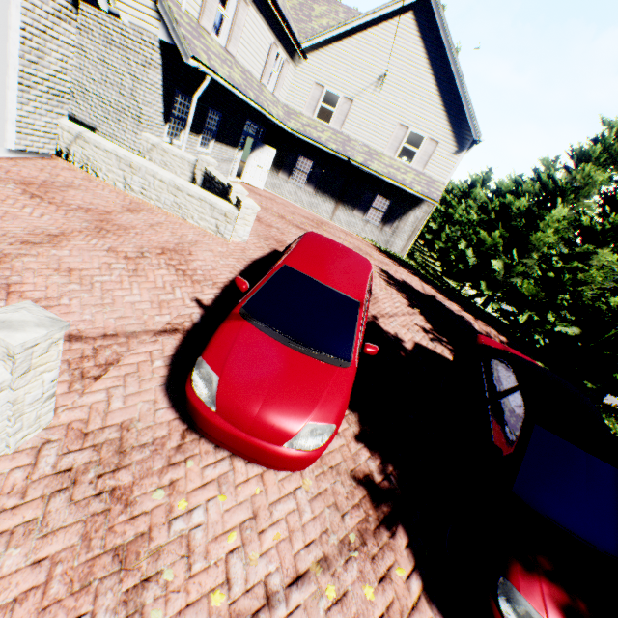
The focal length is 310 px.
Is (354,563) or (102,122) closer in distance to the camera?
(354,563)

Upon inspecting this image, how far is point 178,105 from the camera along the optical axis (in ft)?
35.1

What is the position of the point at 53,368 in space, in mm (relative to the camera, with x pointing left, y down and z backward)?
(2362, 549, -2857)

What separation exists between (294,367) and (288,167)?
1718cm

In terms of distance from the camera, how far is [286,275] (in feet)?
14.4

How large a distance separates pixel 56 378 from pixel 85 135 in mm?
6795

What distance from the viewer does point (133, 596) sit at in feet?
8.13

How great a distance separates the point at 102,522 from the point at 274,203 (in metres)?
14.9

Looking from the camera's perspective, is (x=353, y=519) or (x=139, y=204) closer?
(x=353, y=519)

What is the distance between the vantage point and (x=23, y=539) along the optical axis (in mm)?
2490

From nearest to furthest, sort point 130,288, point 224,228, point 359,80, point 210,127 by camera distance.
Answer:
point 130,288 < point 224,228 < point 210,127 < point 359,80

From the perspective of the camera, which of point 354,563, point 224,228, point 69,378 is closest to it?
point 354,563

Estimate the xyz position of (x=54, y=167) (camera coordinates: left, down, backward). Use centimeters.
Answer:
(588, -327, -714)

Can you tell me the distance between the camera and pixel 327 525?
11.3 ft

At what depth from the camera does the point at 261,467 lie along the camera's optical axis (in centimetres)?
365

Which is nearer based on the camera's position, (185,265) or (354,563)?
(354,563)

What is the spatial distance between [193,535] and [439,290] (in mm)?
12634

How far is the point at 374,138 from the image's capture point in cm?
1677

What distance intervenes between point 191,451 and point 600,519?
4586 mm

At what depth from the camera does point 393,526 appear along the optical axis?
3.71 meters

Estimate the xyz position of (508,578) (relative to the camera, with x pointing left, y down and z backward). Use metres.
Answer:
(-1.87, 2.53, -2.89)

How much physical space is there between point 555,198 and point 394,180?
31.0 feet

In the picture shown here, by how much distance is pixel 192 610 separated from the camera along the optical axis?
2537 millimetres
